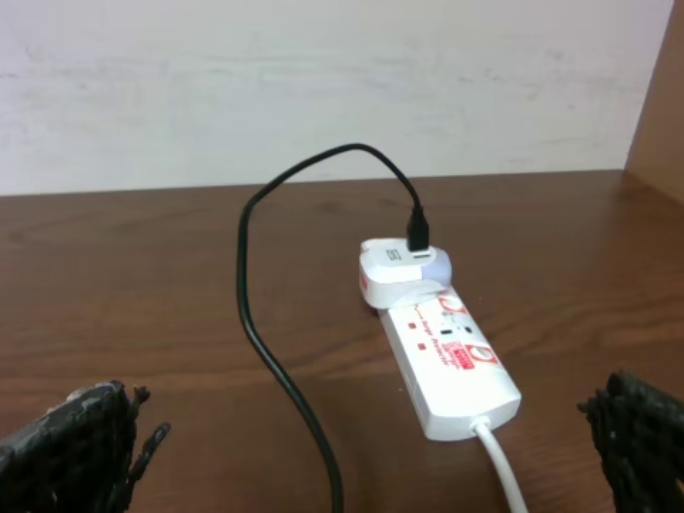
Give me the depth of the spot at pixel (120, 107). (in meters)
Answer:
From where the picture was taken, the spot at pixel (120, 107) is about 0.542 m away.
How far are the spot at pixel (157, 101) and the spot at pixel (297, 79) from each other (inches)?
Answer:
The segment joining the spot at pixel (157, 101) and the spot at pixel (297, 79) has a length of 6.5 in.
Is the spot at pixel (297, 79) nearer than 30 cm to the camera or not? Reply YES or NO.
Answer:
NO
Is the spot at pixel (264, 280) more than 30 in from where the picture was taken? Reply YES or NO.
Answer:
NO
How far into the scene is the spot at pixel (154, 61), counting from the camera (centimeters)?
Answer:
The spot at pixel (154, 61) has a depth from the camera of 52.3 cm.
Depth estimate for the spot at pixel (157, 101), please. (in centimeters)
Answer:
Measured from the camera, the spot at pixel (157, 101) is 54.6 cm away.
